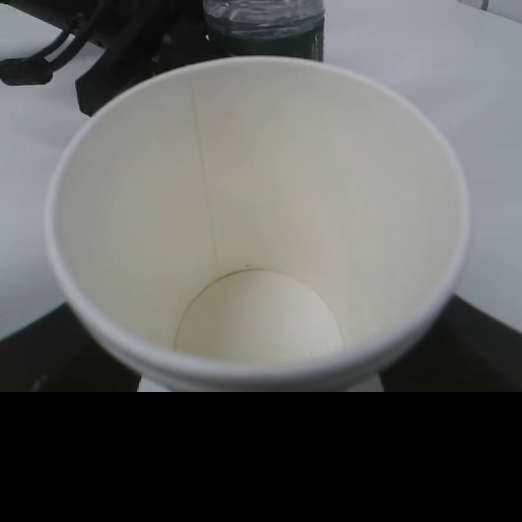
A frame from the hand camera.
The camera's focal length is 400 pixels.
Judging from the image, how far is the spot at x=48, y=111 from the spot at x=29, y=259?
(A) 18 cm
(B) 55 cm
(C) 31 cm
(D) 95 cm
A
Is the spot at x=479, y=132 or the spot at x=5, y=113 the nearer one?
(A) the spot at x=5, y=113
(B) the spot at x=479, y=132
B
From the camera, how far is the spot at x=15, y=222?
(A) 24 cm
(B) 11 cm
A
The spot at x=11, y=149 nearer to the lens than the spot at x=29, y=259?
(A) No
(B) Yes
A
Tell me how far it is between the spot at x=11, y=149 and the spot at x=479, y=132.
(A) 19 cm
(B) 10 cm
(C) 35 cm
C
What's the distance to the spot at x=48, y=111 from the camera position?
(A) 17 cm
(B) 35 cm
B
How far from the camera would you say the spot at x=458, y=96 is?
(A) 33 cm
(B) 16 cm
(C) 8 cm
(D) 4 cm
A
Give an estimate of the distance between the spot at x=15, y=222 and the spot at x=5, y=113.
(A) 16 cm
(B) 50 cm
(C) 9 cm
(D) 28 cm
A
